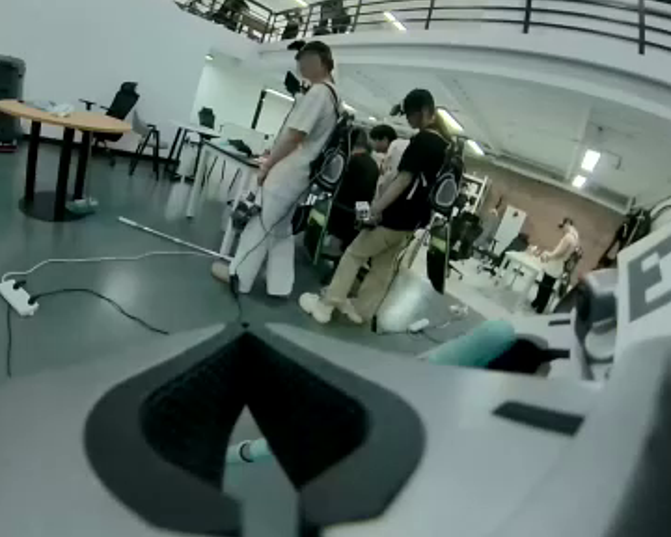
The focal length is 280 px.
far object the surface at (x=360, y=166) vs the surface at (x=245, y=34):
The surface at (x=245, y=34)
distance the surface at (x=412, y=6) to the surface at (x=58, y=107):
15 ft
farthest of the surface at (x=58, y=107) and the surface at (x=146, y=191):
The surface at (x=146, y=191)
